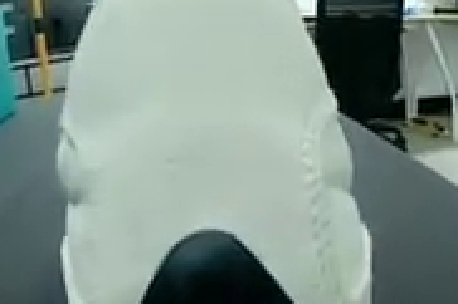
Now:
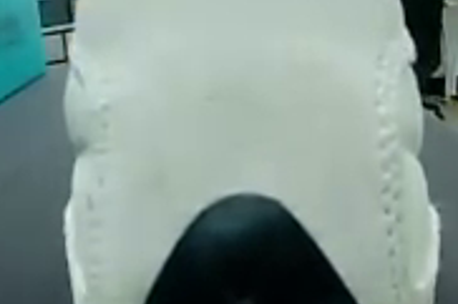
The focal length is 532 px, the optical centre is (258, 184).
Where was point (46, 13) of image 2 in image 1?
[13, 49]
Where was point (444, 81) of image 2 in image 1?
[404, 104]
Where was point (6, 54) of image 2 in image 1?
out of view
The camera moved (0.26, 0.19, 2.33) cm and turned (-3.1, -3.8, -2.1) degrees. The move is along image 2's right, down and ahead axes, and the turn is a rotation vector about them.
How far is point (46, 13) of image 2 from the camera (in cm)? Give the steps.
Same point in image 1: (13, 49)
Lens distortion: too large to triangulate
Depth by eye ≈ 266.1 cm
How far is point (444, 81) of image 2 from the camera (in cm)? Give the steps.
Same point in image 1: (404, 104)
Lens distortion: too large to triangulate
Depth by eye ≈ 338.9 cm
